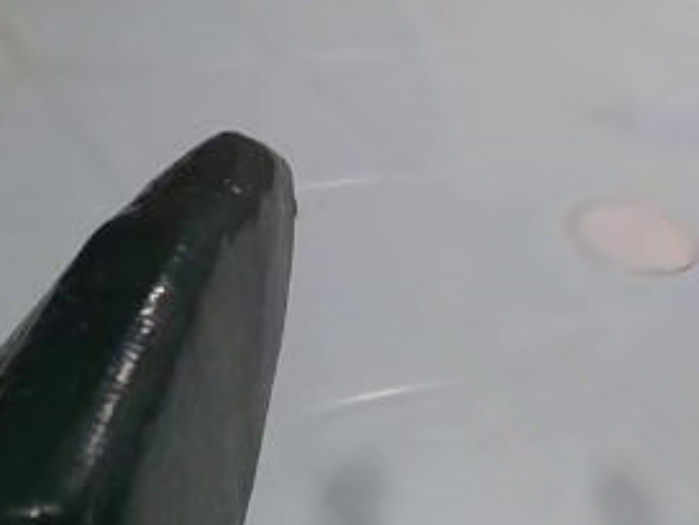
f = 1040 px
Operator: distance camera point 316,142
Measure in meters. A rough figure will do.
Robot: 0.40 m
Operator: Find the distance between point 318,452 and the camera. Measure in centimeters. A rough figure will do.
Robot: 27 cm
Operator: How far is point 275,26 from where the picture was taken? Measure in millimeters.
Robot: 496 mm
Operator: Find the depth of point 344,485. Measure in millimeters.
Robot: 263 mm
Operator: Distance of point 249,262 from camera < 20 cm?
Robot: yes
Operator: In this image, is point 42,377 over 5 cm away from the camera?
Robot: yes
